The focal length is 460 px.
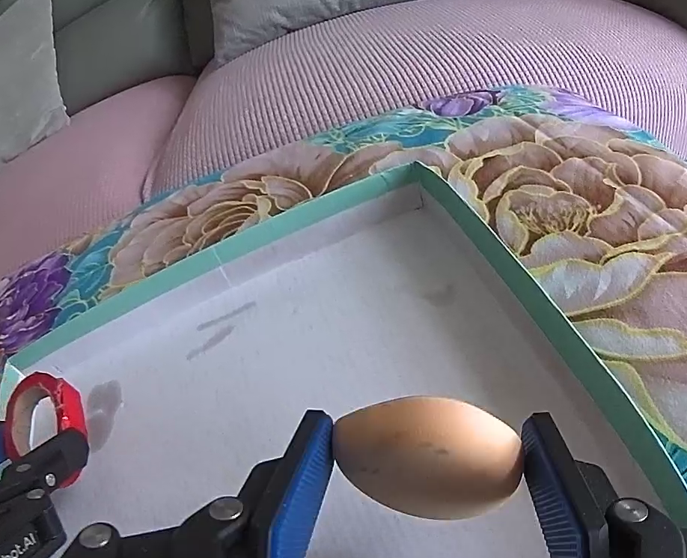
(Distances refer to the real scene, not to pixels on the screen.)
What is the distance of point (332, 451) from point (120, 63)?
0.953m

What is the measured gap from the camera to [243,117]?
46.9cm

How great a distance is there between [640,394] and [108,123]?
0.764 metres

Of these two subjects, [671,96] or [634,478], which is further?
[671,96]

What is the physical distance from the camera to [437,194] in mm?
236

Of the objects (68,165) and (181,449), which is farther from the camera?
(68,165)

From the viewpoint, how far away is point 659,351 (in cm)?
14.8

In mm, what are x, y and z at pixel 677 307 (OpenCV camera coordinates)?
(140, 11, 157)

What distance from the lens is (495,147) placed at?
289mm

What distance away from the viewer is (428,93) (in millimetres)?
406

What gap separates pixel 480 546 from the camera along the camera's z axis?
0.133 meters

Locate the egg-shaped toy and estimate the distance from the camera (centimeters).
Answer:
[432,458], 9.2 centimeters

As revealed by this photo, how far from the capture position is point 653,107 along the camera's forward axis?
0.424m

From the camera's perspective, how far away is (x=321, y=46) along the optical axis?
556 mm

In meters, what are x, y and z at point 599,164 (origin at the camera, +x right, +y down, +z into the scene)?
(0.155, -0.074, 0.247)

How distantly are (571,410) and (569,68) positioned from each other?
0.412 metres

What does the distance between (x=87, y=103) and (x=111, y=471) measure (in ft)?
2.790

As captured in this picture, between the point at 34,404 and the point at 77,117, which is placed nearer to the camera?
the point at 34,404
